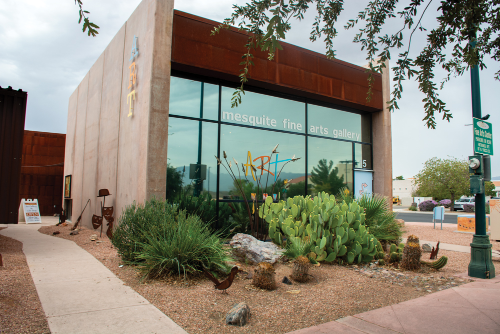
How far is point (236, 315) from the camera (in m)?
3.574
